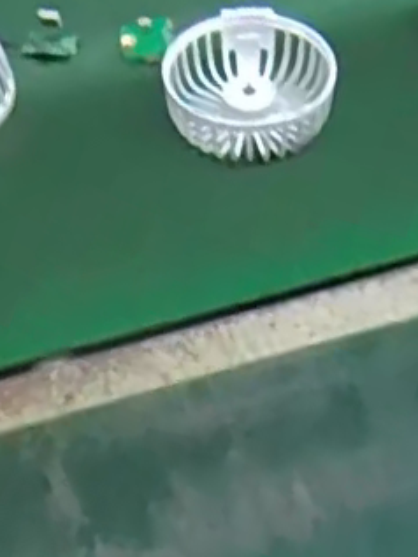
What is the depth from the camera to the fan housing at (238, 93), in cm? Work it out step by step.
Edges: (160, 78), (337, 78)
Real span across the line of sight: about 9.4 cm
Span in pixels = 337 - 160 = 177 px
Focal length: about 1020 px
Distance = focal length * real span / span in pixels = 1020 * 9.4 / 177 = 54.2 cm
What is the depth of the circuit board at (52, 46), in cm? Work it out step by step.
Edges: (20, 47), (78, 47)
Real span across the line of sight: about 3.4 cm
Span in pixels = 78 - 20 = 58 px
Distance = focal length * real span / span in pixels = 1020 * 3.4 / 58 = 59.8 cm
